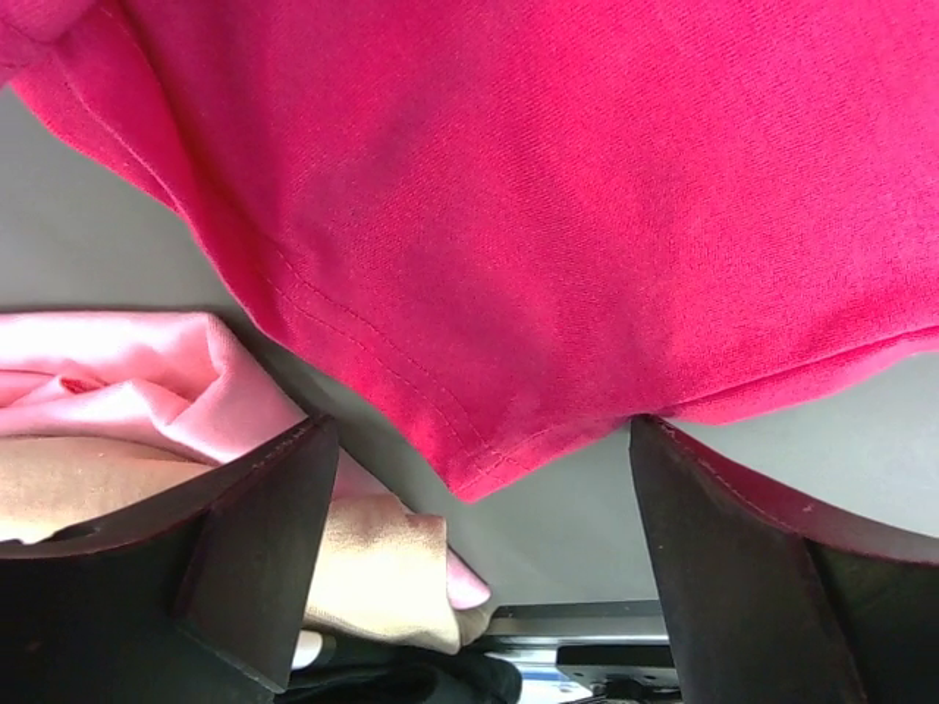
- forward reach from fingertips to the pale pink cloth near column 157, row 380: 1.6 centimetres
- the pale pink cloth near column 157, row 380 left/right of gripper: left
